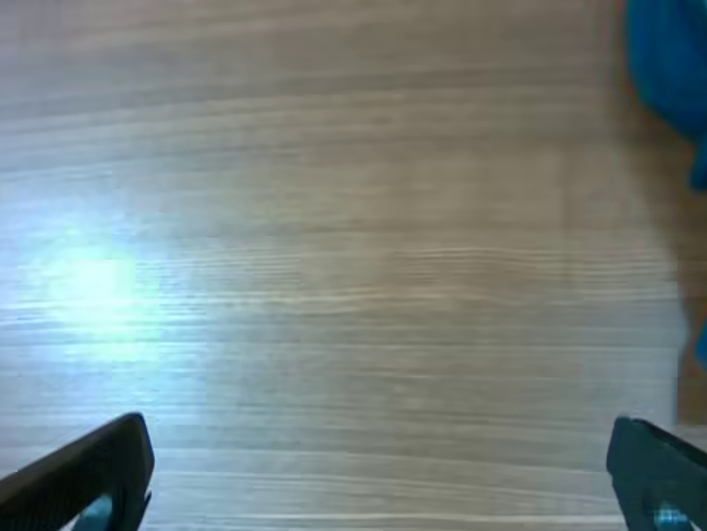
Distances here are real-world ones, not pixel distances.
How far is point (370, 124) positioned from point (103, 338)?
224 millimetres

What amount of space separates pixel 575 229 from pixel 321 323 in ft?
0.551

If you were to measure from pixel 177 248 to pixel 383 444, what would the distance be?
0.184m

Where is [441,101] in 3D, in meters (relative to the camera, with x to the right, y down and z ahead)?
(0.060, -0.111, 0.318)

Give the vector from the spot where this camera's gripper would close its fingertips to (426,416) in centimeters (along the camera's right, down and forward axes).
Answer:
(3.6, 5.4, 18.4)

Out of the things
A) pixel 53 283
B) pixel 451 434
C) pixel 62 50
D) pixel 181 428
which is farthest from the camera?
pixel 62 50

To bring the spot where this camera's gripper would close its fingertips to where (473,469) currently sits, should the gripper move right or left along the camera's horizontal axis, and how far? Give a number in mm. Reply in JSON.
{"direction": "right", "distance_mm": 62}

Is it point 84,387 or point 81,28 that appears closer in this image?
point 84,387

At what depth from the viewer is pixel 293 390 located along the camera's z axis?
29.4 cm

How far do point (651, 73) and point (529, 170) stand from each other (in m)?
0.098

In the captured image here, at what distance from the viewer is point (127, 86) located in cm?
36.0

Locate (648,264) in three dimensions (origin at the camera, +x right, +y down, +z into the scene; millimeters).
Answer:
(179, 0, 274)

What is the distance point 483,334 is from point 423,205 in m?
0.089

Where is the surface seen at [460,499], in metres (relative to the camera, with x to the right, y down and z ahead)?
(0.061, 0.132, 0.266)

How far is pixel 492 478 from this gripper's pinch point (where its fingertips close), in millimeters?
205

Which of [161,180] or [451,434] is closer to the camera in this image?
[451,434]

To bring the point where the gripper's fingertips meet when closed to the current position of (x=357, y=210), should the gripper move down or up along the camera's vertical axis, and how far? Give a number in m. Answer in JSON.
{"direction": "up", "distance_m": 0.070}

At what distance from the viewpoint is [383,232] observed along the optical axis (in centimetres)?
30.5

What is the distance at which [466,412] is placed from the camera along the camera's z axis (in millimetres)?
275

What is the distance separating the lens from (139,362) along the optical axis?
314 mm

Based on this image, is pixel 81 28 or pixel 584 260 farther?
pixel 81 28

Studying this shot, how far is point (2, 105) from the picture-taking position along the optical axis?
14.72 inches

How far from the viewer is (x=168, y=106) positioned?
0.350 m

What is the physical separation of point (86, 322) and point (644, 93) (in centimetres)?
39.0

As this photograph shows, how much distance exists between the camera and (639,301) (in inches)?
10.67

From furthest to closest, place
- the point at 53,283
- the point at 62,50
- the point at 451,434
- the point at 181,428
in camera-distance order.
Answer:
the point at 62,50 > the point at 53,283 > the point at 181,428 > the point at 451,434

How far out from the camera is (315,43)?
0.342 metres
